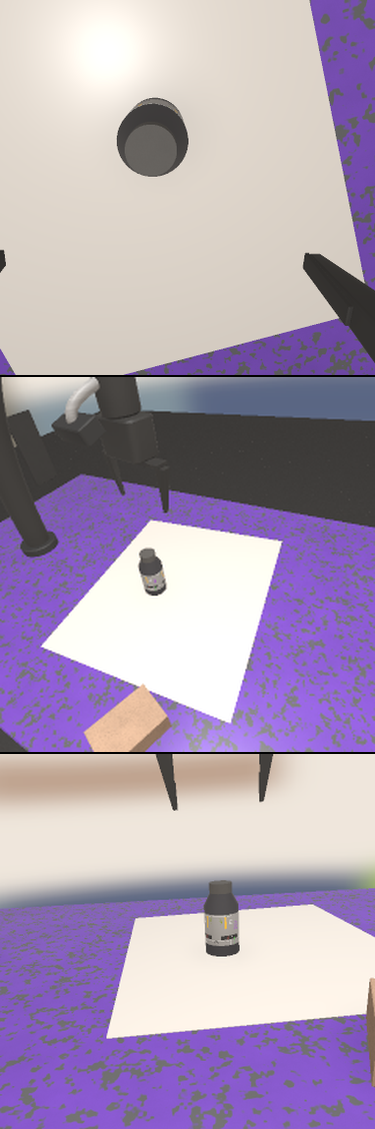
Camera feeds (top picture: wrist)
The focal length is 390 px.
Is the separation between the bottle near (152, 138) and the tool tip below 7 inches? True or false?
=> true
